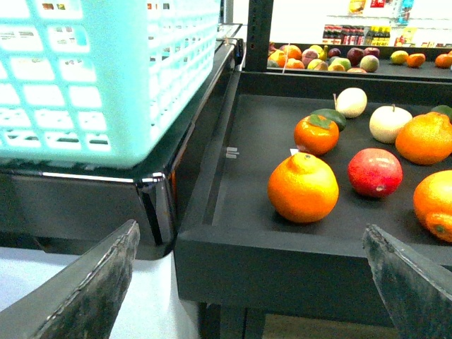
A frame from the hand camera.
Q: Is the teal basket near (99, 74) right of the gripper or left of it?
A: Left.
Q: What is the depth gap between the gripper fingertips and the teal basket, along the approach direction only in cm?
A: Around 7.9 centimetres.
Q: Need the vertical delta between the gripper's pointing axis and the teal basket in gripper coordinates. Use cm.
A: 4.0 centimetres up.
